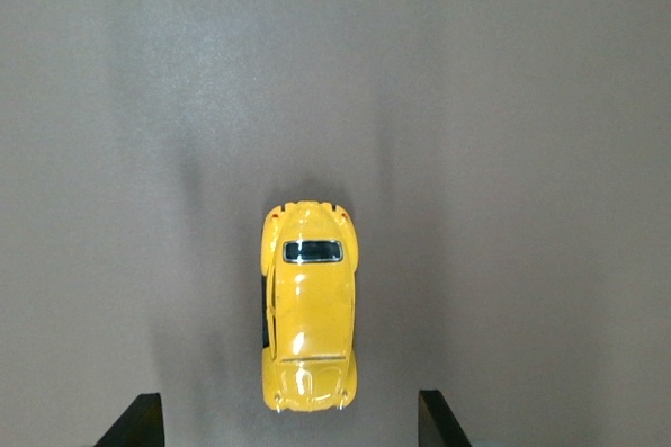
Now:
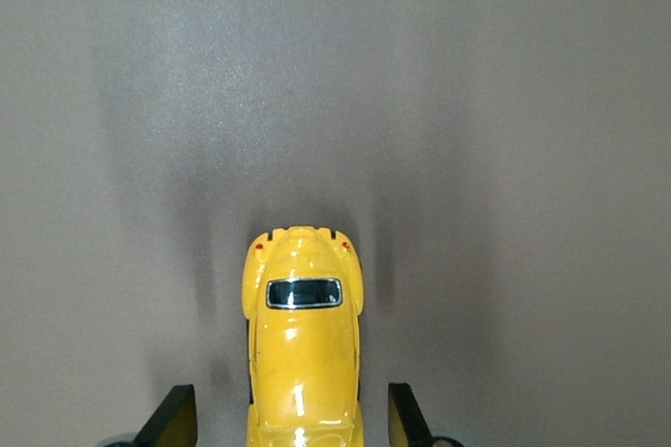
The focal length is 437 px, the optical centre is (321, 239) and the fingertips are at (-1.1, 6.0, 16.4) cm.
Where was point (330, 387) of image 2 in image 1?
[332, 327]
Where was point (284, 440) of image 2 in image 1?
[293, 372]
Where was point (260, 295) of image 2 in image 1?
[277, 253]
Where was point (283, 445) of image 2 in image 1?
[292, 376]
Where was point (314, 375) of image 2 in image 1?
[319, 317]
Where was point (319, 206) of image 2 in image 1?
[321, 186]
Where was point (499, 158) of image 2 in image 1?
[466, 149]
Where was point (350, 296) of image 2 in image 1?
[348, 256]
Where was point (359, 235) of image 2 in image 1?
[354, 210]
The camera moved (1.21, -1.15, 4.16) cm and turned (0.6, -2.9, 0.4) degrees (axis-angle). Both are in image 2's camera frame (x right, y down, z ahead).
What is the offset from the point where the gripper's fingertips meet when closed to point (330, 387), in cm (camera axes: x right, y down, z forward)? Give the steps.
Match in image 1: (332, 327)
Lens distortion: small
Without the rotation = (332, 327) rotated by (-0.6, 2.9, -0.4) degrees = (355, 332)
Disparity in y = 332 − 387 = -55 px
Pixels from centre = 332 − 239 = 93 px
Depth = (focal length × move down − pixels from centre × move ahead) ÷ disparity = (437 × (-1.15) − 93 × 4.16) ÷ (-55) = (-502.55 − 386.88) ÷ (-55) = -889.43 ÷ (-55) = 16.2 cm
Right of the camera = (x − centre x) × depth ÷ focal length = (330 − 321) × 16.2 ÷ 437 = 0.3 cm
Down from the camera = (y − centre y) × depth ÷ focal length = (387 − 239) × 16.2 ÷ 437 = 5.5 cm
From the fingertips = (right, down, depth) − fingertips = (0.3, 5.5, 16.2) − (-1.1, 6.0, 16.4) = (1.4, -0.5, -0.2) cm
Would closing now pinch that exact spot? yes
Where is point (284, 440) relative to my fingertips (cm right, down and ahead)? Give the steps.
Match in image 1: (293, 372)
Lens distortion: small
Without the rotation = (293, 372) rotated by (-0.6, 2.9, -0.4) degrees = (316, 377)
Disparity in y = 377 − 440 = -63 px
Pixels from centre = 377 − 239 = 138 px
Depth = (focal length × move down − pixels from centre × move ahead) ÷ disparity = (437 × (-1.15) − 138 × 4.16) ÷ (-63) = (-502.55 − 574.08) ÷ (-63) = -1076.63 ÷ (-63) = 17.1 cm
Right of the camera = (x − centre x) × depth ÷ focal length = (284 − 321) × 17.1 ÷ 437 = -1.4 cm
Down from the camera = (y − centre y) × depth ÷ focal length = (440 − 239) × 17.1 ÷ 437 = 7.9 cm
From the fingertips = (right, down, depth) − fingertips = (-1.4, 7.9, 17.1) − (-1.1, 6.0, 16.4) = (-0.3, 1.9, 0.7) cm
Would closing now pinch that exact spot? no
